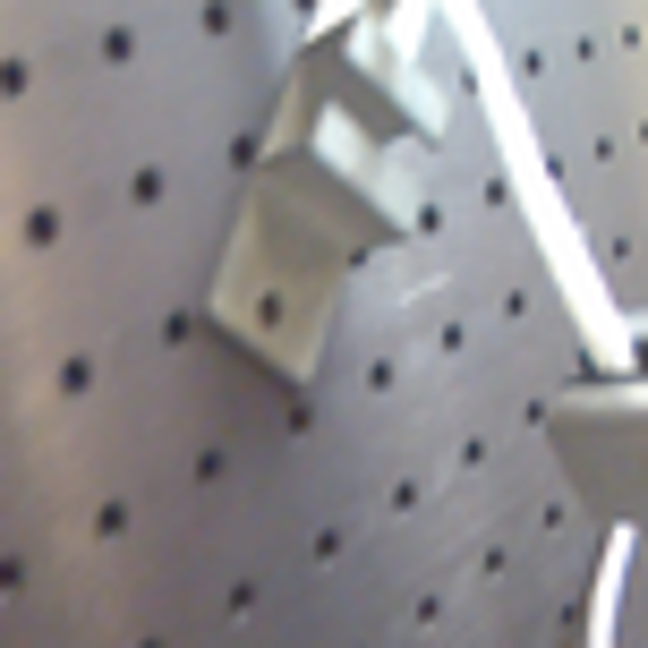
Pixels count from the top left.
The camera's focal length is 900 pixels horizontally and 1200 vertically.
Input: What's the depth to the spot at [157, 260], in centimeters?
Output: roughly 19.5 centimetres
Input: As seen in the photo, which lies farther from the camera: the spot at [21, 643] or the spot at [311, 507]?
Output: the spot at [311, 507]
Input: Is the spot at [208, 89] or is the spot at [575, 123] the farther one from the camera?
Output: the spot at [575, 123]
